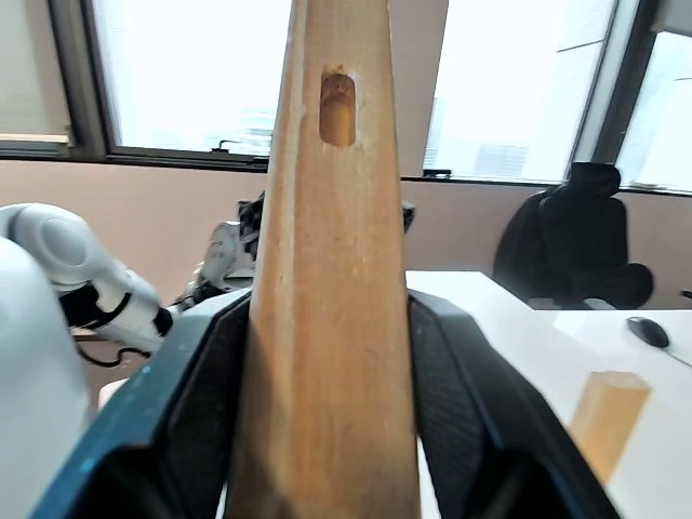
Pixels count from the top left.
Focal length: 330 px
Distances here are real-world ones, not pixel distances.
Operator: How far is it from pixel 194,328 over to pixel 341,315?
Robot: 3.4 centimeters.
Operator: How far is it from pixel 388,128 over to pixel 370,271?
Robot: 5.1 centimeters.
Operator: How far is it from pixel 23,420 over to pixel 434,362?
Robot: 23.2 centimeters.
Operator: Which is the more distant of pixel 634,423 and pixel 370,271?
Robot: Pixel 634,423.
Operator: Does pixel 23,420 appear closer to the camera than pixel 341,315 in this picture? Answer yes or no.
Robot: No.
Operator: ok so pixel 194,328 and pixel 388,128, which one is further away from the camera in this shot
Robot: Pixel 388,128.
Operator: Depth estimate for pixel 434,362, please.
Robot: 7.3 centimeters.
